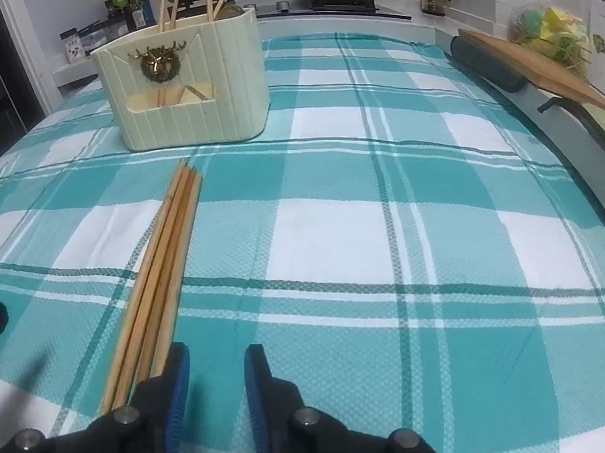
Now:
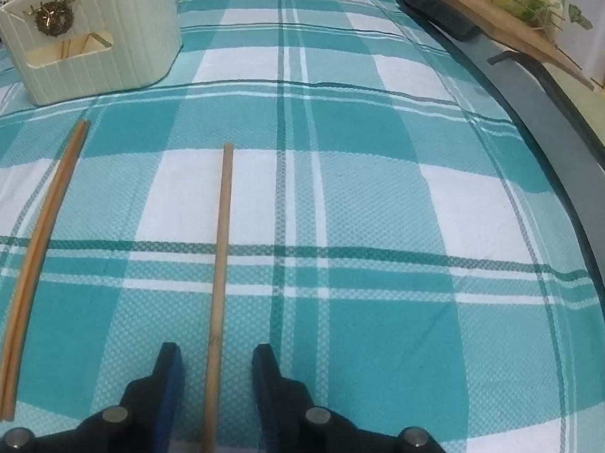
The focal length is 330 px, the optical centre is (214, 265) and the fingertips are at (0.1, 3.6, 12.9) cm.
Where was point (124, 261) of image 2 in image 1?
[258, 297]
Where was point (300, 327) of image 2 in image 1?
[425, 353]
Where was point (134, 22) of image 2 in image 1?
[238, 75]
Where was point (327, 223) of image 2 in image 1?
[434, 264]
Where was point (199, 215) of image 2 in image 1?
[324, 258]
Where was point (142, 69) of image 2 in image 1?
[244, 122]
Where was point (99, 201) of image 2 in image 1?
[224, 242]
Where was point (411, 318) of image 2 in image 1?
[508, 341]
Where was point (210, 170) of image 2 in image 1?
[326, 218]
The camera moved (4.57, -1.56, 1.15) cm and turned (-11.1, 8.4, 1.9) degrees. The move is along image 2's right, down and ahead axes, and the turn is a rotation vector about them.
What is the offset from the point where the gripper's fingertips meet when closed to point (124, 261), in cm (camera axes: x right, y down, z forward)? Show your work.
Same point in image 1: (258, 297)
Lens distortion: small
Corrected for the turn = (258, 297) rotated by (11.1, -8.4, -1.9) degrees = (209, 232)
Parallax in x = 209 - 124 = 85 px
Pixels from centre = 209 - 214 = -5 px
Depth = (focal length × move right - pixels from centre × move ahead) / parallax = (330 × 4.57 - (-5) × 1.15) / 85 = (1508.1 - (-5.75)) / 85 = 1513.85 / 85 = 17.8 cm
Right of the camera = (x - centre x) × depth / focal length = (124 - 214) × 17.8 / 330 = -4.9 cm
Down from the camera = (y - centre y) × depth / focal length = (261 - 265) × 17.8 / 330 = -0.2 cm
Offset = (right, down, depth) - fingertips = (-4.9, -0.2, 17.8) - (0.1, 3.6, 12.9) = (-5.0, -3.8, 4.9) cm
Between the fingers? no
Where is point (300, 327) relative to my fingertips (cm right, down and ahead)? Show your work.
Same point in image 1: (425, 353)
Lens distortion: too large to triangulate
Estimated depth ≈ 14.3 cm
Right of the camera ≈ 3.9 cm
Down from the camera ≈ 2.8 cm
Offset = (right, down, depth) - fingertips = (3.9, 2.8, 14.3) - (0.1, 3.6, 12.9) = (3.8, -0.8, 1.4) cm
Between the fingers? no
